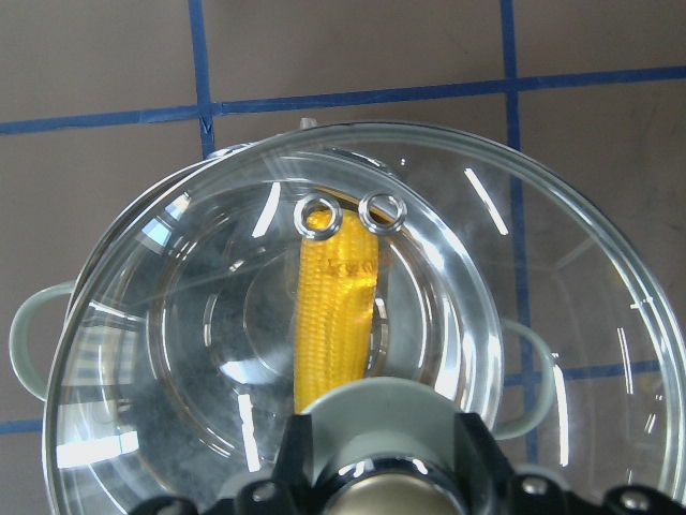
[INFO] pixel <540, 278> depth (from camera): 38 cm
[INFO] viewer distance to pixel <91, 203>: 39 cm
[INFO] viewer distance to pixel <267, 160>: 20 cm
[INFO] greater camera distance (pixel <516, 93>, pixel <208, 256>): pixel <516, 93>
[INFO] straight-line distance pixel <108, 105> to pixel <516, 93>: 32 cm
